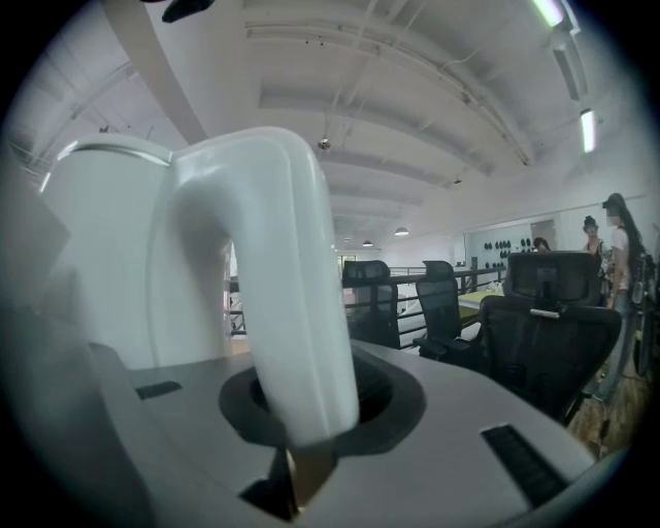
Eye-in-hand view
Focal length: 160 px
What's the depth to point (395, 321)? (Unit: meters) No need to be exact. Estimated at 1.05 m.
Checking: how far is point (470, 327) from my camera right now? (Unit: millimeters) Close to 1770 mm.
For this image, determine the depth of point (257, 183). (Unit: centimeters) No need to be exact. About 5 cm from the camera.
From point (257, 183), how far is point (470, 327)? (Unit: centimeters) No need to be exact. About 292 cm apart.
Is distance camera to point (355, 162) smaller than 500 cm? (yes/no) yes
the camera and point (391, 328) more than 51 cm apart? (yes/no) yes
